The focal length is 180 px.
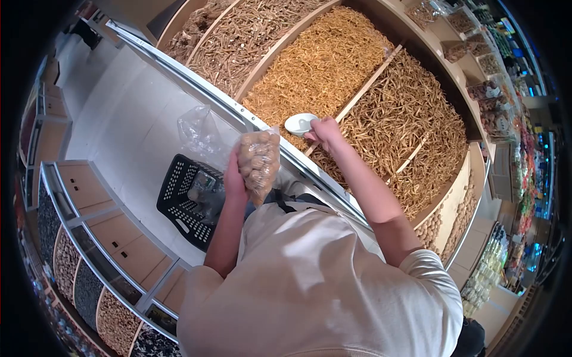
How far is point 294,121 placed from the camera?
58.7 cm

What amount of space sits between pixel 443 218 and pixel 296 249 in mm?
957

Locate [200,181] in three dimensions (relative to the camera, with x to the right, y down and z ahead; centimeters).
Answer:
(-69.2, -4.0, 124.3)

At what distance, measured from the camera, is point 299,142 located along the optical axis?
2.100 ft

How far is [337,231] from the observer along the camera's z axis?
0.370m

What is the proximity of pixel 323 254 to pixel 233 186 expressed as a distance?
0.861ft

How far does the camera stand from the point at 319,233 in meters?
0.356

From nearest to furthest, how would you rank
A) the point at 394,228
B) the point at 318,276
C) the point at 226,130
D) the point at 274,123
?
the point at 318,276 → the point at 394,228 → the point at 274,123 → the point at 226,130

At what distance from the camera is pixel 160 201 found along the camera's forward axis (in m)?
0.859

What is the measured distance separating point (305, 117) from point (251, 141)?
25.8 cm

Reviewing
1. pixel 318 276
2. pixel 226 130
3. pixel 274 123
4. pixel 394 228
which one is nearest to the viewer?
pixel 318 276

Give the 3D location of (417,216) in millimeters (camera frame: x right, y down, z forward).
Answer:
(579, 140, 698)

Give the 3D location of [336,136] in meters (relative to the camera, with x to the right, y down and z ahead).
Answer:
(0.114, -0.131, 0.452)

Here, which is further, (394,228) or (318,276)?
(394,228)

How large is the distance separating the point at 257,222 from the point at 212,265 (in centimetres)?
20.0

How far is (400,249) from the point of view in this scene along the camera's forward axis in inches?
11.47

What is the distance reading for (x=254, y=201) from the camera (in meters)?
0.473

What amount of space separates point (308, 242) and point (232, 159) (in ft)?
0.875

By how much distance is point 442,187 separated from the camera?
24.45 inches

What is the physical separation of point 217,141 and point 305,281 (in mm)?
368

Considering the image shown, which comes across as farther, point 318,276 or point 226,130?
point 226,130

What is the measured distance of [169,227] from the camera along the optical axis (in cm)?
130.4

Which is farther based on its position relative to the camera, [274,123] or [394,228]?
[274,123]
